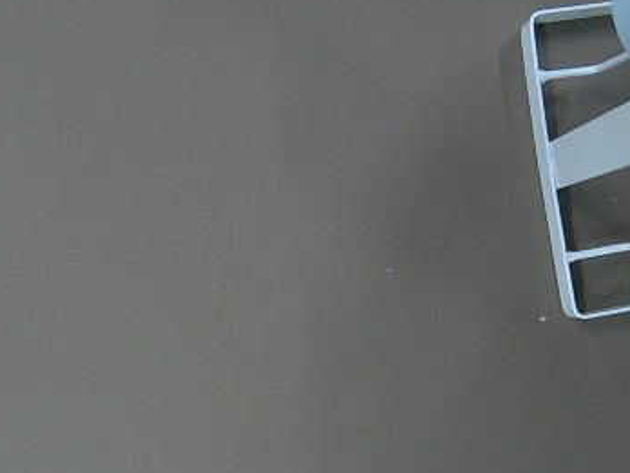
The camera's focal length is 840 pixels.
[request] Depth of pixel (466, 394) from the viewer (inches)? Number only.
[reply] 14.4
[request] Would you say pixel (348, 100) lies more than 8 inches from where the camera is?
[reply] yes
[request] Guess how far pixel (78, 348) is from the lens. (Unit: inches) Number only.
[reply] 14.2
